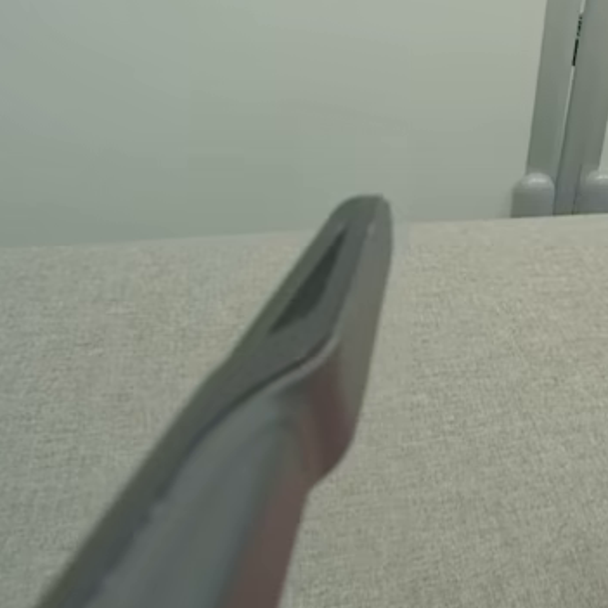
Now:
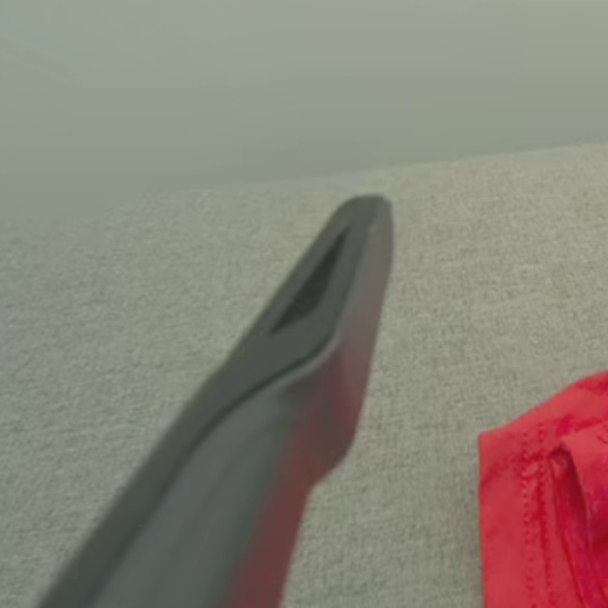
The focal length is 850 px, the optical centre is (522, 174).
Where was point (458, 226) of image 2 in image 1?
[208, 339]
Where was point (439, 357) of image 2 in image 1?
hidden
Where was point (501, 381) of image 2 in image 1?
hidden
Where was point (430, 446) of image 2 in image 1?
out of view
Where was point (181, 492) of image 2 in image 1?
on the gripper
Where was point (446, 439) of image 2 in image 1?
hidden
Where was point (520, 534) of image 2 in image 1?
out of view
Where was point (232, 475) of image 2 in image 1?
on the gripper
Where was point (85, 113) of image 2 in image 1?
out of view
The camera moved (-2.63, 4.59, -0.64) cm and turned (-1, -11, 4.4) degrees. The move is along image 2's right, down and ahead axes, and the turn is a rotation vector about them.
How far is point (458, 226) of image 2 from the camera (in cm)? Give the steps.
In image 1: (208, 339)
Lens distortion: small
Without the rotation = (208, 339) rotated by (1, 11, -4.4) degrees = (396, 332)
Disparity in y = 332 − 226 = 106 px
Pixels from centre = 332 − 174 = 158 px
Depth = (focal length × move down − pixels from centre × move ahead) ÷ disparity = (850 × 4.59 − 158 × (-0.64)) ÷ 106 = (3901.5 − (-101.12)) ÷ 106 = 4002.62 ÷ 106 = 37.8 cm
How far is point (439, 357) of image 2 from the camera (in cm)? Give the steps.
In image 1: hidden, so can't triangulate
Depth by eye ≈ 29.1 cm
